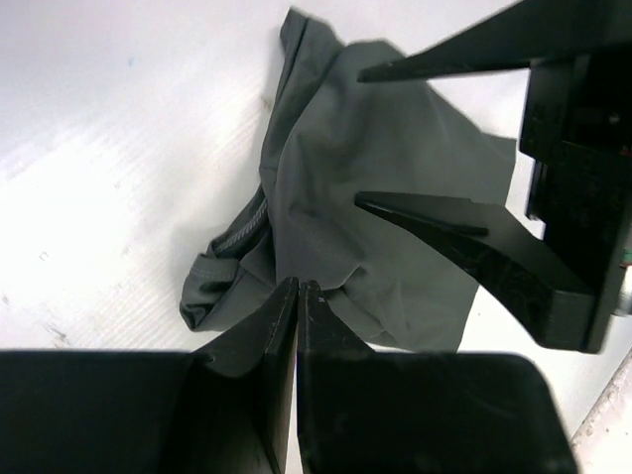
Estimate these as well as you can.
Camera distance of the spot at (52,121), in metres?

0.215 m

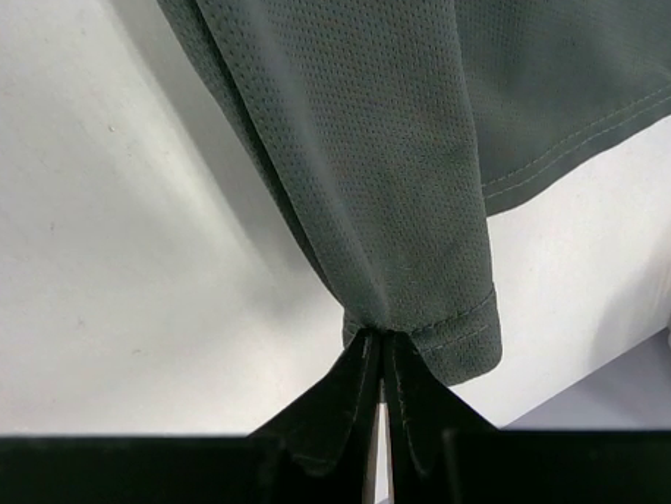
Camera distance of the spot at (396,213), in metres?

0.145 m

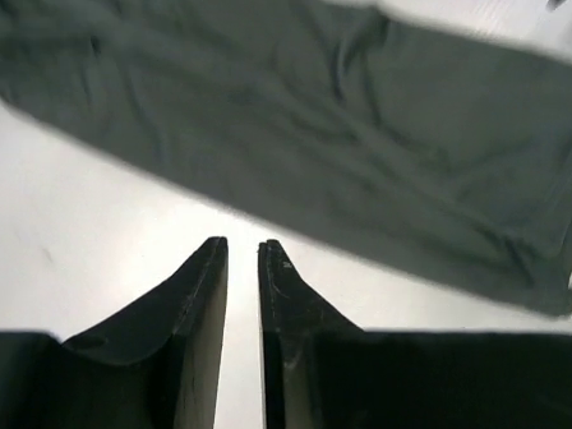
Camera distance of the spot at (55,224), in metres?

0.420 m

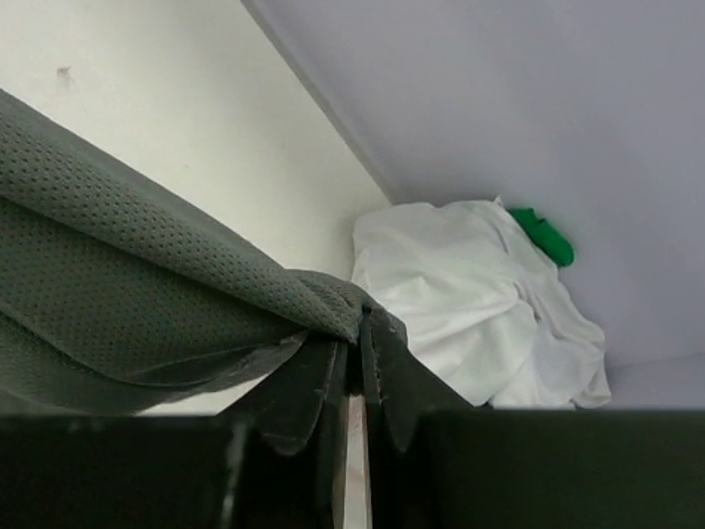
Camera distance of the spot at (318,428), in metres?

0.073 m

